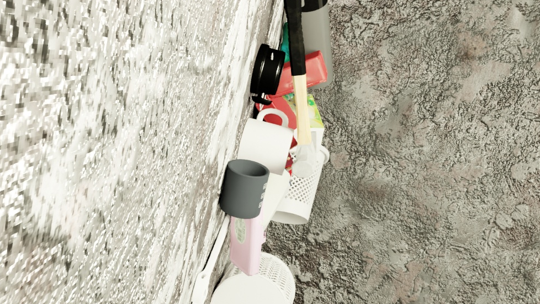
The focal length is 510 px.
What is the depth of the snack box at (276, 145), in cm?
126.7
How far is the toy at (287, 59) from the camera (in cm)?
122.8
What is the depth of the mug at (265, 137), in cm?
97.0
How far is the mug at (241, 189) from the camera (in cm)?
86.4
